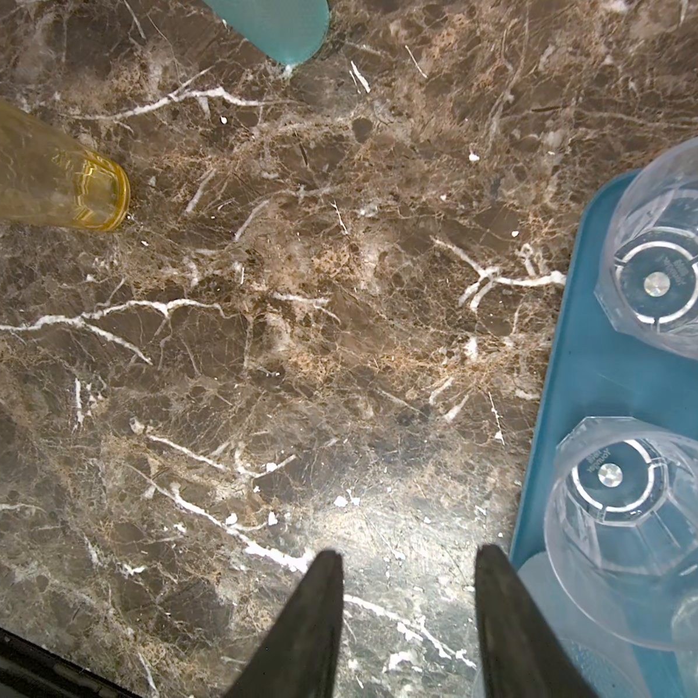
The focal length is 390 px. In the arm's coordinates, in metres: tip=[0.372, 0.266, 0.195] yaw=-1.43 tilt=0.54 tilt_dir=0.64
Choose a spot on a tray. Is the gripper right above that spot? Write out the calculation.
Tray: at (637, 392)
Spot straight below the gripper: (482, 427)
Error right in the image ≈ 0.094 m
Error up in the image ≈ 0.026 m
Image right, in the arm's axes = (cos(yaw), sin(yaw)) = (cos(-1.43), sin(-1.43)) = (0.140, -0.990)
Image up, in the arm's axes = (-sin(yaw), cos(yaw)) = (0.990, 0.140)
Move = error right × image right + error up × image up = 0.094 × (0.140, -0.990) + 0.026 × (0.990, 0.140) = (0.039, -0.089) m
Target = tip + move = (0.372, 0.266) + (0.039, -0.089) = (0.411, 0.177) m
Length of the move = √(0.039² + (-0.089)²) = 0.097 m
Lined up (within 0.02 m)? 0.097 ≥ 0.02, so no
